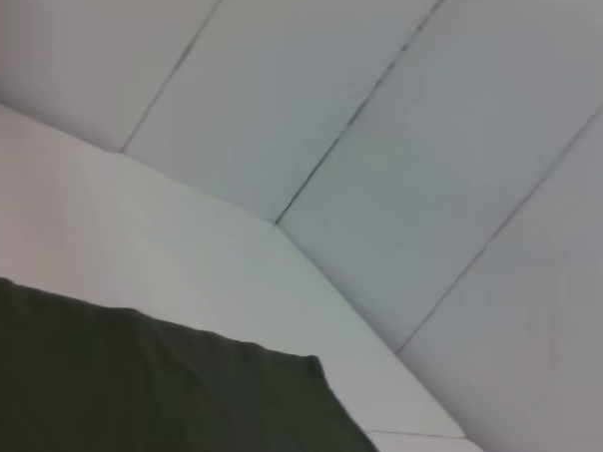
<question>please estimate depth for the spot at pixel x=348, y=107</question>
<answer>1228 mm</answer>
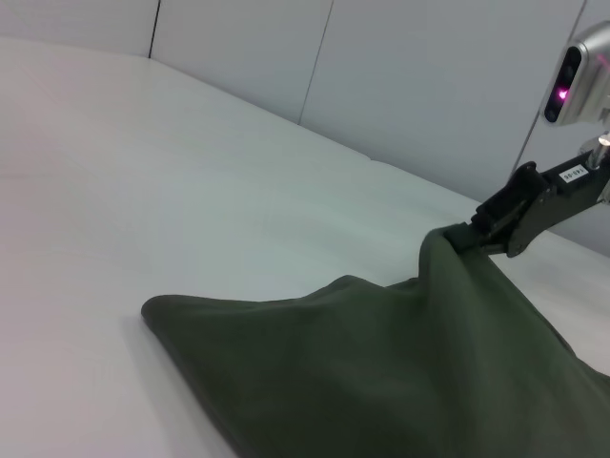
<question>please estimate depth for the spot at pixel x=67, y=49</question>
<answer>1056 mm</answer>
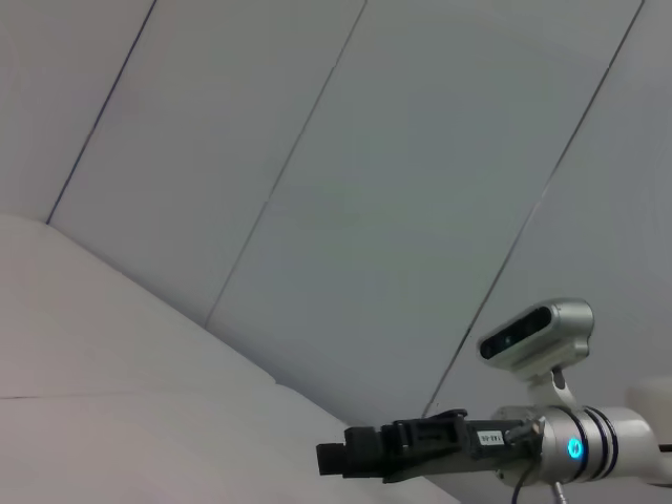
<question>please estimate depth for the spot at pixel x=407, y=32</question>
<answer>1023 mm</answer>
